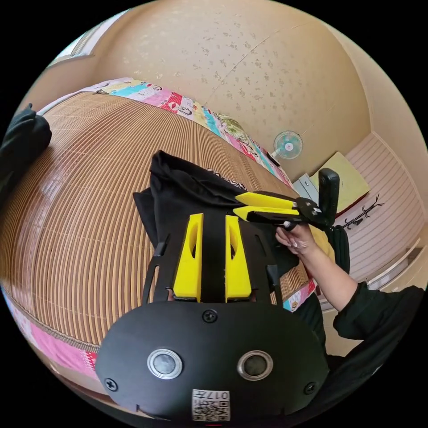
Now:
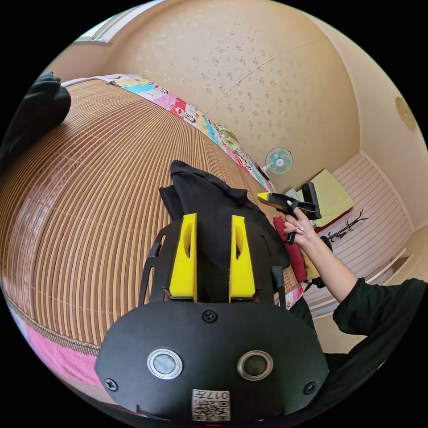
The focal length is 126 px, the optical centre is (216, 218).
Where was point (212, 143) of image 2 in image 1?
[211, 134]
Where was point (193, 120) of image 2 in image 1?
[189, 113]
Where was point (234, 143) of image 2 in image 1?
[237, 130]
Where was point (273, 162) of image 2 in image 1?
[282, 147]
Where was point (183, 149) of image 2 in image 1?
[175, 144]
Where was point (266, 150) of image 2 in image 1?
[274, 134]
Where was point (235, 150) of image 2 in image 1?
[239, 137]
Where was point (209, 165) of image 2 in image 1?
[203, 158]
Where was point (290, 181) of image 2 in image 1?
[303, 165]
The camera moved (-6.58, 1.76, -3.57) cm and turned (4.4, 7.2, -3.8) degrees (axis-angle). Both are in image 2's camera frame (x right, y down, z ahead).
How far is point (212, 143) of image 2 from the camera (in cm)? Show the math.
In image 1: (211, 134)
Lens distortion: too large to triangulate
Depth by eye ≈ 76.3 cm
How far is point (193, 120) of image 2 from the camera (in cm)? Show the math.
In image 1: (189, 113)
Lens distortion: too large to triangulate
Depth by eye ≈ 82.5 cm
